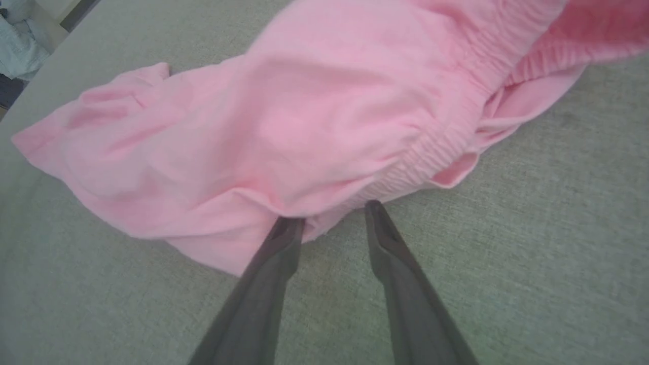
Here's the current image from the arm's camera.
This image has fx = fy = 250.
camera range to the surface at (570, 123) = 0.112 m
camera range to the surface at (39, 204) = 0.197 m
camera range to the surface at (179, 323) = 0.131 m
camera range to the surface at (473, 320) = 0.096 m
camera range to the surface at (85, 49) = 0.286 m
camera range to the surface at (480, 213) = 0.108 m
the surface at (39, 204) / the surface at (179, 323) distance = 0.180 m
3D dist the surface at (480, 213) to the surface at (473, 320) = 0.044 m
